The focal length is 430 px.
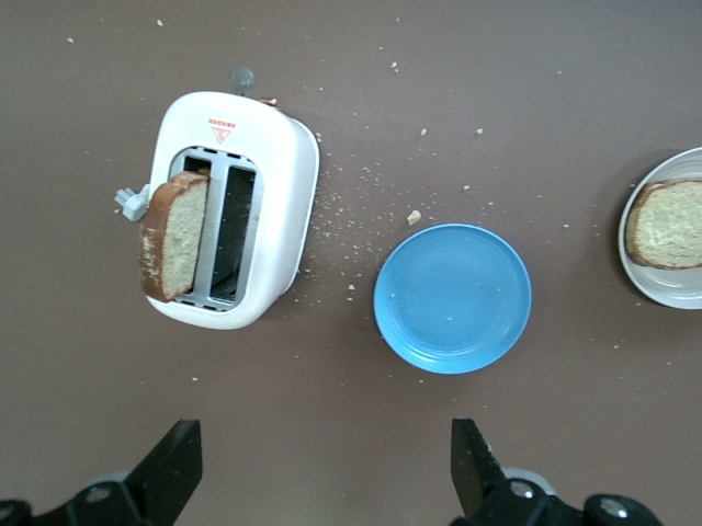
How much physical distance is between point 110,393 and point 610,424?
0.715m

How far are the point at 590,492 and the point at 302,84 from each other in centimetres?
69.1

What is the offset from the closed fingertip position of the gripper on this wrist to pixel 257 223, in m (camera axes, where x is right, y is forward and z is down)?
(-0.079, 0.225, -0.103)

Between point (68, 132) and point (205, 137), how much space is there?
0.960ft

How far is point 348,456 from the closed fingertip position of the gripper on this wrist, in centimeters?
50.0

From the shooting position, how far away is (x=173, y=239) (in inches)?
13.53

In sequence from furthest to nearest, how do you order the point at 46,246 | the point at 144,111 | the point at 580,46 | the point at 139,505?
the point at 46,246
the point at 144,111
the point at 580,46
the point at 139,505

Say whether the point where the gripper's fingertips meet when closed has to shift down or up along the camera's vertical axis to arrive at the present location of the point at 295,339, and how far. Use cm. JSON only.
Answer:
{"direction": "down", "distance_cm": 3.6}

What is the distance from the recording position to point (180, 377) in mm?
602

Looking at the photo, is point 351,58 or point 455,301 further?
point 455,301

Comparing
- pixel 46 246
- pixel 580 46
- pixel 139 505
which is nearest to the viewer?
pixel 139 505

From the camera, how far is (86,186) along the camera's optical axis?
0.551 metres

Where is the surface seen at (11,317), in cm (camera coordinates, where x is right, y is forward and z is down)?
(-48.5, 59.4, 7.0)

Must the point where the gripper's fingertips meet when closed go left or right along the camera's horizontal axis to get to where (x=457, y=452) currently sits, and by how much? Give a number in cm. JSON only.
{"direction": "right", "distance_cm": 4.5}

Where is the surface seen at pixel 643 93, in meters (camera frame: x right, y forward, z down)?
(0.344, 0.502, -0.208)

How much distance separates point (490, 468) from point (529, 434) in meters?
0.556

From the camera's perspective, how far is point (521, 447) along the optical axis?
60.3 cm

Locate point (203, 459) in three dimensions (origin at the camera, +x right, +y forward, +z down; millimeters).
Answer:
(-226, 629, 286)

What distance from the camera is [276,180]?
0.382 metres

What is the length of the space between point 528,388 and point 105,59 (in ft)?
2.278

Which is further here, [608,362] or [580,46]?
[608,362]

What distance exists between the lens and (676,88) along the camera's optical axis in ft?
1.638

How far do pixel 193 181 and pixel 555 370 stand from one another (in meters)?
0.512

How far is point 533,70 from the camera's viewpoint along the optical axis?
0.502 metres

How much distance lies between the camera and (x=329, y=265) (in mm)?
560

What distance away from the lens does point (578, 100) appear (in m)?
0.506
